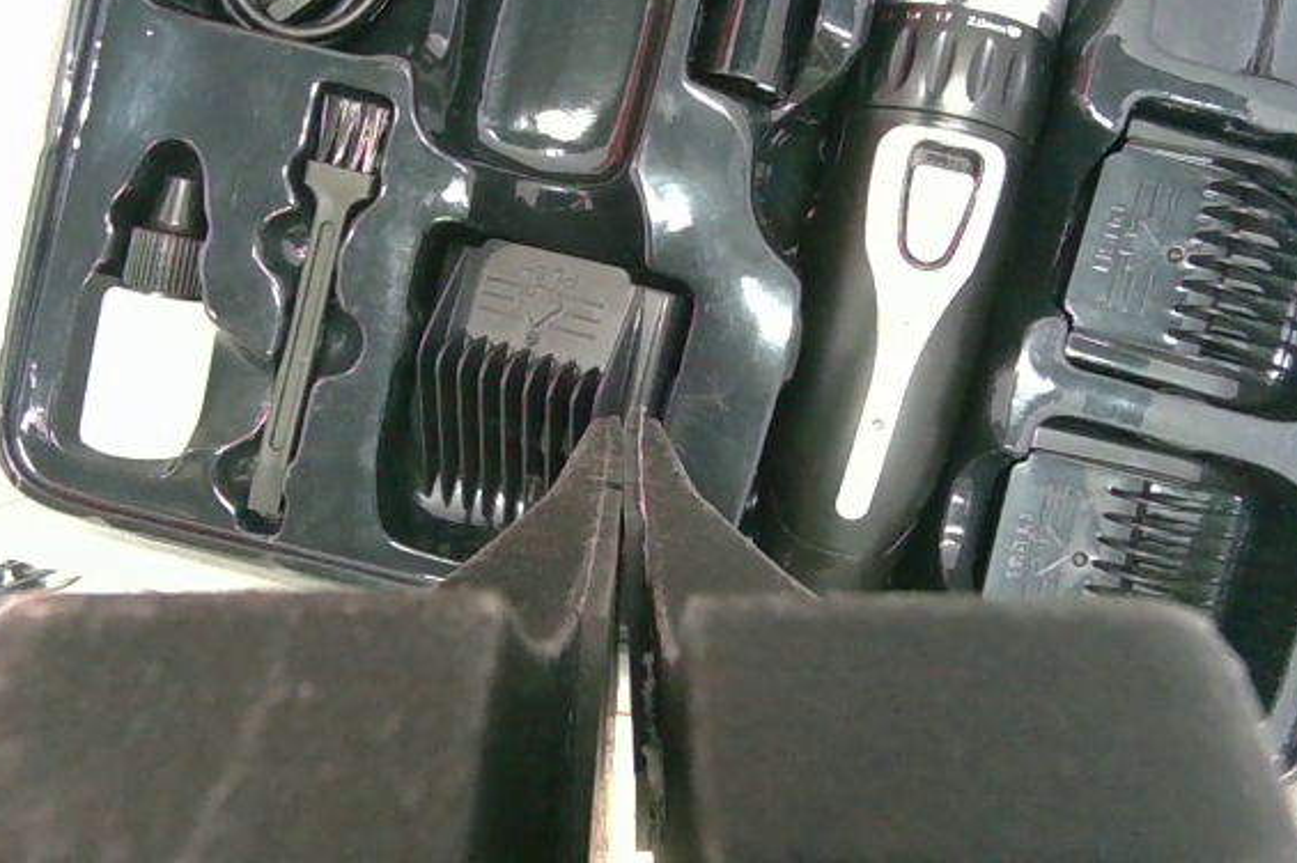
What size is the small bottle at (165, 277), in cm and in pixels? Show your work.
Real size: about 5.4 cm
Edge pixels: (133, 458), (184, 178)
Size in the image = sqrt((184 - 133)^2 + (458 - 178)^2) = 285 px
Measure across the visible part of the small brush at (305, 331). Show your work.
Real size: about 8.0 cm
Edge pixels: (263, 516), (358, 100)
Size in the image = sqrt((358 - 263)^2 + (516 - 100)^2) = 427 px
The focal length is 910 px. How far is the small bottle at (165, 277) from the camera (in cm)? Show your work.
Distance from the camera = focal length * real size / size in the image = 910 * 5.4 / 285 = 17.2 cm
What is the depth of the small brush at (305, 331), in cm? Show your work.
Distance from the camera = focal length * real size / size in the image = 910 * 8.0 / 427 = 17.0 cm
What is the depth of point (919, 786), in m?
0.030
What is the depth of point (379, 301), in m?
0.167
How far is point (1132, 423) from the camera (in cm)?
16.5
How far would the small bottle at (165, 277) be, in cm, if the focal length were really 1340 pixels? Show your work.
Distance from the camera = focal length * real size / size in the image = 1340 * 5.4 / 285 = 25.4 cm
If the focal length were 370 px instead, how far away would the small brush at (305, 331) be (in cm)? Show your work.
Distance from the camera = focal length * real size / size in the image = 370 * 8.0 / 427 = 6.9 cm
